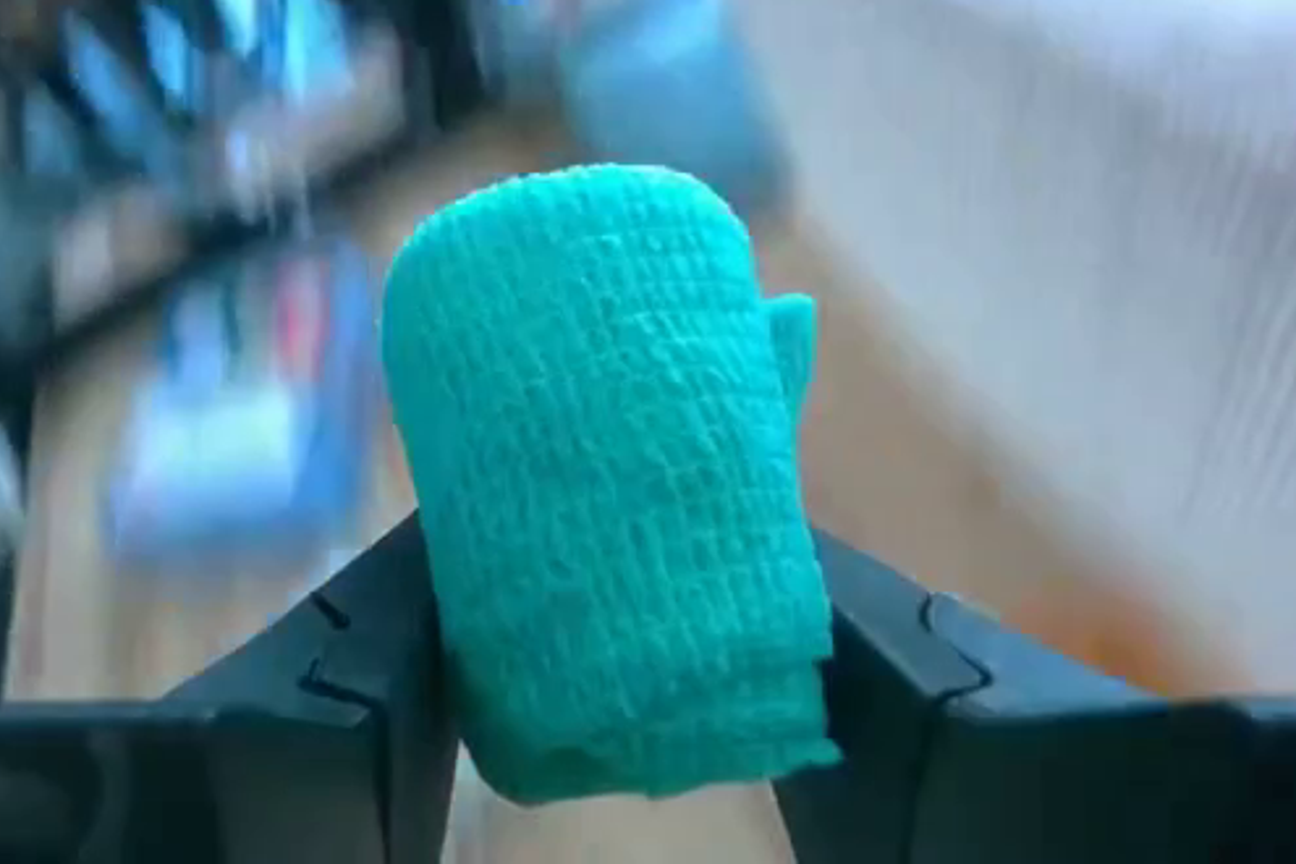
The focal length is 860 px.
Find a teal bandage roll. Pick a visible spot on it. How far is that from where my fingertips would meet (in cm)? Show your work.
Where the fingertips would meet: pixel (617, 538), depth ≈ 10.9 cm
Teal bandage roll: pixel (603, 469), depth ≈ 7.1 cm
Forward = object depth - fingertip depth = 7.1 - 10.9 = -3.8 cm
Right of the fingertips ≈ -0.5 cm
Down from the fingertips ≈ -1.2 cm
Distance = √(forward² + right² + down²) = √((-3.8)² + (-0.5)² + (-1.2)²) = 4.0 cm
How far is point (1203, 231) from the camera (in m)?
0.313
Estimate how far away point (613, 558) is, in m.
0.070
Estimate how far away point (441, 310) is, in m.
0.075
